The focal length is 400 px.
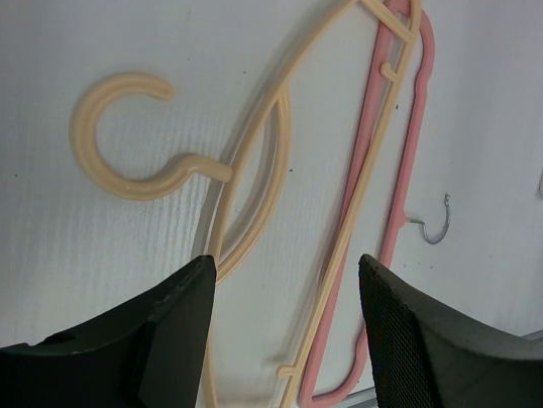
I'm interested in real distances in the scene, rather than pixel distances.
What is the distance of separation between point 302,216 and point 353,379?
6.61 inches

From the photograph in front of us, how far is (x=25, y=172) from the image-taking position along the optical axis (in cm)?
18.6

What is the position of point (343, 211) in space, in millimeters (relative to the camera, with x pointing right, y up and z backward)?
(56, -6, -305)

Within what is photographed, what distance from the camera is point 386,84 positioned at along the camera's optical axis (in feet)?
1.01

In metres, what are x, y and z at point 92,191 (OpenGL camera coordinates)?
(-0.092, 0.006, -0.203)

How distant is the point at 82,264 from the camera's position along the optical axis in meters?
0.21

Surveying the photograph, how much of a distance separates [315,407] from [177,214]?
0.21m

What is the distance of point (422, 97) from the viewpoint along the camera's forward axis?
0.33m

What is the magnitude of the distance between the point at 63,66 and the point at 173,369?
0.16 meters

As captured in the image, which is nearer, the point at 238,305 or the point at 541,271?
the point at 238,305

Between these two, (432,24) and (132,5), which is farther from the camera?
(432,24)

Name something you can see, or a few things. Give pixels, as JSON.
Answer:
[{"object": "pink hanger", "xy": [415, 133]}, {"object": "loose peach hanger", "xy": [81, 125]}]

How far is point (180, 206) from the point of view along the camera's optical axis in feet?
0.76

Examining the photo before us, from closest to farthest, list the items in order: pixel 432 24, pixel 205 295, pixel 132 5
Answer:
pixel 205 295
pixel 132 5
pixel 432 24

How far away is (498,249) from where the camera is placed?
47.2cm

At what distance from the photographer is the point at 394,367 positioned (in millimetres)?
97

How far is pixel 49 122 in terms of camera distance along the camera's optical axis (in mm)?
188

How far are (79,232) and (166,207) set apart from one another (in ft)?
0.15
